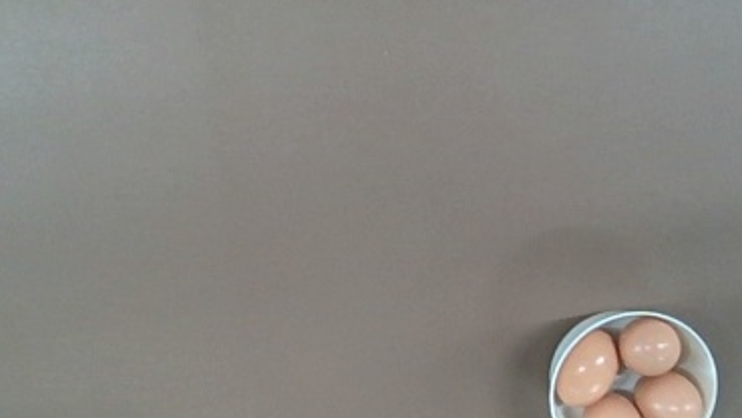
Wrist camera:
### Suppose the egg at (588, 372) gets nudged to the left in the picture; would it end up more centred?
yes

### If the camera panned left, would the egg at (588, 372)'s distance from the centre of the view grow?
yes

